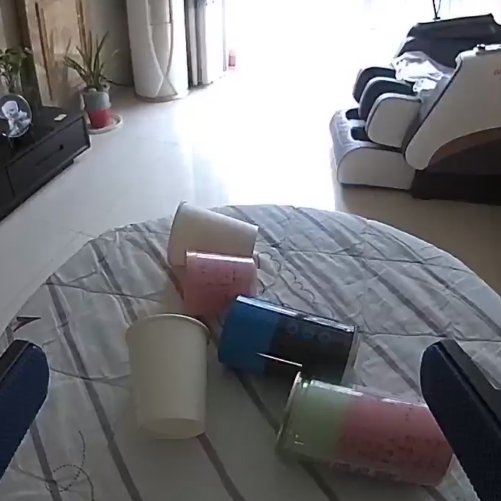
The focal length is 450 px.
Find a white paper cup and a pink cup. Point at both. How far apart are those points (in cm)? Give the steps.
White paper cup: pixel (169, 344), depth: about 34.0 cm
Pink cup: pixel (214, 281), depth: about 40.9 cm
Offset across the image: about 5.2 cm
Depth offset = 40.9 - 34.0 = 6.9 cm
Straight-line distance = sqrt(offset across the image^2 + depth offset^2) = sqrt(5.2^2 + 6.9^2) = 8.6 cm
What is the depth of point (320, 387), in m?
0.31
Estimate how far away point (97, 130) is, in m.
2.41
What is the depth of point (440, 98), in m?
1.51
